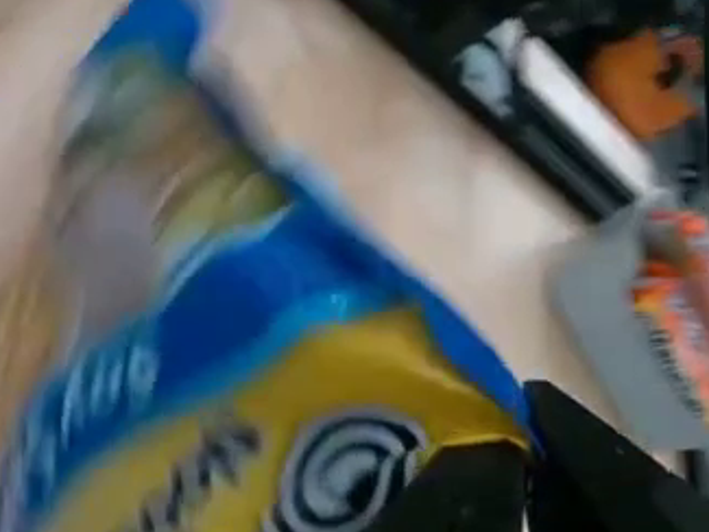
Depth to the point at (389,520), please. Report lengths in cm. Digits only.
6.3
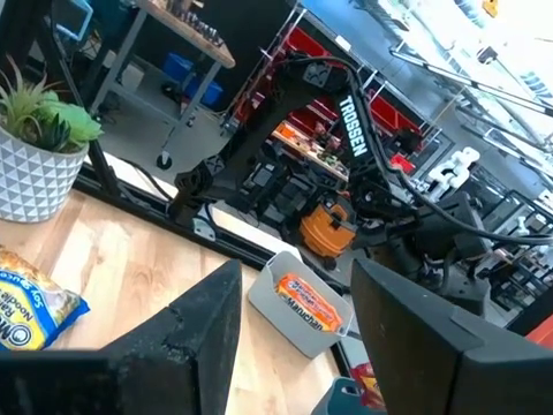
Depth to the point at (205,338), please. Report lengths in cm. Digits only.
6.4
